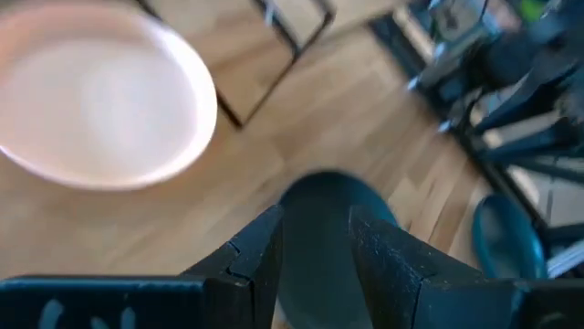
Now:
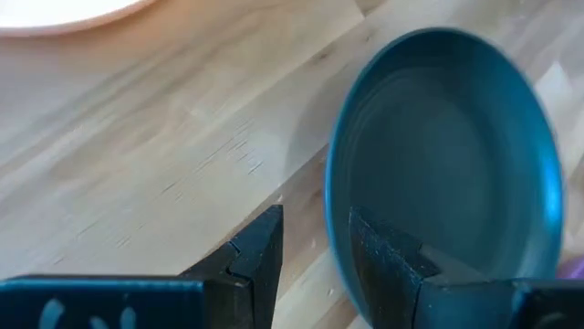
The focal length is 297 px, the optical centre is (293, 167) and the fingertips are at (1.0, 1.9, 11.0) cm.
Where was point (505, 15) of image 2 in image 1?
[367, 154]
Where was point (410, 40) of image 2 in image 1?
[307, 178]
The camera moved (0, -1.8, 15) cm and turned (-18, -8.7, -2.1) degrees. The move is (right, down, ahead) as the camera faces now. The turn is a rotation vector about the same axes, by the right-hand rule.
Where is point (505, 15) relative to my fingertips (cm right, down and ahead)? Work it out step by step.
Same point in image 1: (367, 154)
Lens distortion: small
Without the rotation = (367, 154) rotated by (18, 8.7, 2.1) degrees = (427, 56)
Parallax in x = 427 - 505 = -78 px
Pixels from centre = 427 - 293 = 134 px
Depth = (focal length × move right - pixels from centre × move ahead) / parallax = (297 × 0 - 134 × 15) / (-78) = (0 - 2010) / (-78) = -2010 / (-78) = 25.8 cm
Right of the camera ≈ 18.6 cm
Down from the camera ≈ -13.4 cm
From the fingertips = (right, down, depth) - fingertips = (18.6, -13.4, 25.8) - (1.0, 1.9, 11.0) = (17.6, -15.3, 14.8) cm
Would closing now pinch that exact spot? no
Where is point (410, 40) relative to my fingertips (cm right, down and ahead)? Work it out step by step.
Same point in image 1: (307, 178)
Lens distortion: small
Without the rotation = (307, 178) rotated by (18, 8.7, 2.1) degrees = (356, 83)
Parallax in x = 356 - 410 = -54 px
Pixels from centre = 356 - 293 = 63 px
Depth = (focal length × move right - pixels from centre × move ahead) / parallax = (297 × 0 - 63 × 15) / (-54) = (0 - 945) / (-54) = -945 / (-54) = 17.5 cm
Right of the camera = (x - centre x) × depth / focal length = (410 - 293) × 17.5 / 297 = 6.9 cm
Down from the camera = (y - centre y) × depth / focal length = (40 - 167) × 17.5 / 297 = -7.5 cm
From the fingertips = (right, down, depth) - fingertips = (6.9, -7.5, 17.5) - (1.0, 1.9, 11.0) = (5.9, -9.4, 6.5) cm
Would closing now pinch that exact spot? no
